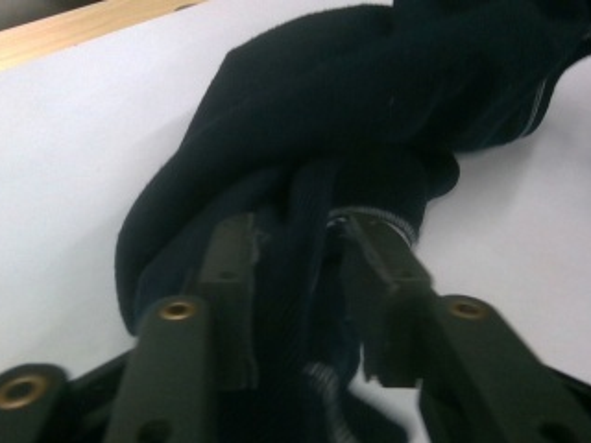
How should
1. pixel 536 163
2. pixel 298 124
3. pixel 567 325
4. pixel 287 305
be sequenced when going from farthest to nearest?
pixel 536 163 > pixel 567 325 > pixel 298 124 > pixel 287 305

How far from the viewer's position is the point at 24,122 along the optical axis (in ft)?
0.824

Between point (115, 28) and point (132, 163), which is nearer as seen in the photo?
point (132, 163)

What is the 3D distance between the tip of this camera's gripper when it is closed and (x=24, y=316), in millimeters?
142

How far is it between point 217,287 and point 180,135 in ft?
0.690

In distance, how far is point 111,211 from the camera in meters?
0.217

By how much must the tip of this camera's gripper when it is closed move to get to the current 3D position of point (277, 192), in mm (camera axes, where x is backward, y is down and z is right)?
(-23, -16, -7)

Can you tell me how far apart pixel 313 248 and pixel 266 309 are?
0.069ft

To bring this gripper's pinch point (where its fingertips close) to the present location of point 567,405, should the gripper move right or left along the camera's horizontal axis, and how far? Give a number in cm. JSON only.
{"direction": "right", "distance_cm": 3.4}

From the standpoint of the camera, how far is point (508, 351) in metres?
0.063

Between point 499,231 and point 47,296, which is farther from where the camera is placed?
point 499,231

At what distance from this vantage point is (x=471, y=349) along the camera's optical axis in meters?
0.063

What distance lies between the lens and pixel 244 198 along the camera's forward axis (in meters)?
0.129

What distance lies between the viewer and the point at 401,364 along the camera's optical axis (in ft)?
0.263

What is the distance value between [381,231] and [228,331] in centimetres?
4.9

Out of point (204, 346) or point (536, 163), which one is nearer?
point (204, 346)

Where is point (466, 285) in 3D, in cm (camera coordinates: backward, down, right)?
(-22.1, 3.4, 9.0)

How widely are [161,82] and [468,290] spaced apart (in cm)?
25.7

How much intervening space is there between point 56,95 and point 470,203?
295 mm

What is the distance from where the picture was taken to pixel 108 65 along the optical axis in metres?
0.307

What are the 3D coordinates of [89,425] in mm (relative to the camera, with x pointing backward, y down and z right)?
(-58, 31, -32)

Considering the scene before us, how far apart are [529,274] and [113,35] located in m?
0.362

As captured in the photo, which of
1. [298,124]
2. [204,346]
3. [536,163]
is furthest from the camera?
[536,163]

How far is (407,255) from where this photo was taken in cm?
9.0

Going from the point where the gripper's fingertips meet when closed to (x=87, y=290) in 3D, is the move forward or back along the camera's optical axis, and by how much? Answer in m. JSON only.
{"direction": "forward", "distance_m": 0.071}

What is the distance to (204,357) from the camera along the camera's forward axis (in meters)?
0.060

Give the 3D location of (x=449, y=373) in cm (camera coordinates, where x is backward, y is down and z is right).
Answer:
(-6.5, 2.4, 2.4)
